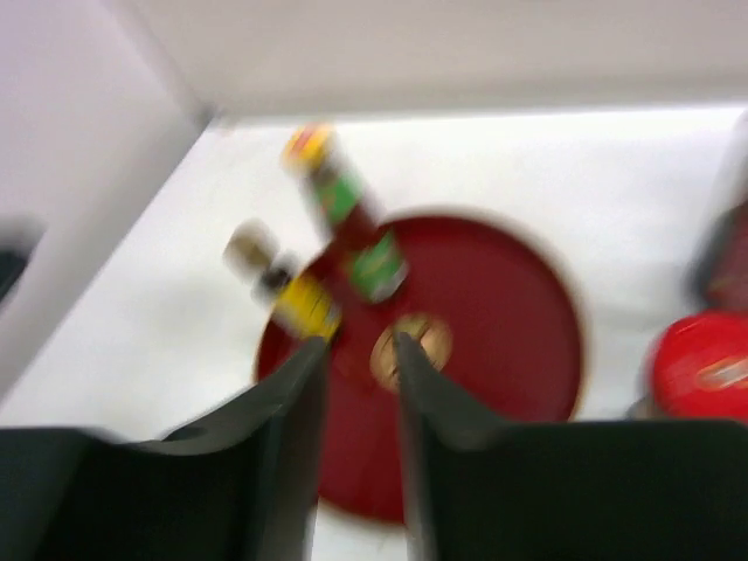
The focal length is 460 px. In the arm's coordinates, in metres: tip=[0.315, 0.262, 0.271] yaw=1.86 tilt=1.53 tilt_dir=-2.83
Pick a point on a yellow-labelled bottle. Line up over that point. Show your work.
Yellow-labelled bottle: pixel (305, 310)
Going straight down, the gripper lands at: (482, 504)
Error right in the picture ≈ -0.121 m
Error up in the picture ≈ 0.152 m
Picture right, in the arm's axes = (cos(yaw), sin(yaw)) = (cos(1.86), sin(1.86)) = (-0.285, 0.958)
Picture up, in the arm's axes = (-sin(yaw), cos(yaw)) = (-0.958, -0.285)
Move = error right × picture right + error up × picture up = -0.121 × (-0.285, 0.958) + 0.152 × (-0.958, -0.285) = (-0.111, -0.159) m
Target = tip + move = (0.315, 0.262) + (-0.111, -0.159) = (0.204, 0.103) m
Distance to move = √((-0.111)² + (-0.159)²) = 0.194 m
Lined up before the move (within 0.02 m)? 0.194 ≥ 0.02, so no
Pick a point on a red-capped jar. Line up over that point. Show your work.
Red-capped jar: pixel (697, 373)
Going straight down, the gripper lands at: (482, 504)
Error right in the picture ≈ 0.125 m
Error up in the picture ≈ 0.019 m
Picture right, in the arm's axes = (cos(yaw), sin(yaw)) = (cos(1.86), sin(1.86)) = (-0.285, 0.958)
Picture up, in the arm's axes = (-sin(yaw), cos(yaw)) = (-0.958, -0.285)
Move = error right × picture right + error up × picture up = 0.125 × (-0.285, 0.958) + 0.019 × (-0.958, -0.285) = (-0.054, 0.114) m
Target = tip + move = (0.315, 0.262) + (-0.054, 0.114) = (0.261, 0.376) m
Distance to move = √((-0.054)² + 0.114²) = 0.126 m
Lined up before the move (within 0.02 m)? 0.126 ≥ 0.02, so no
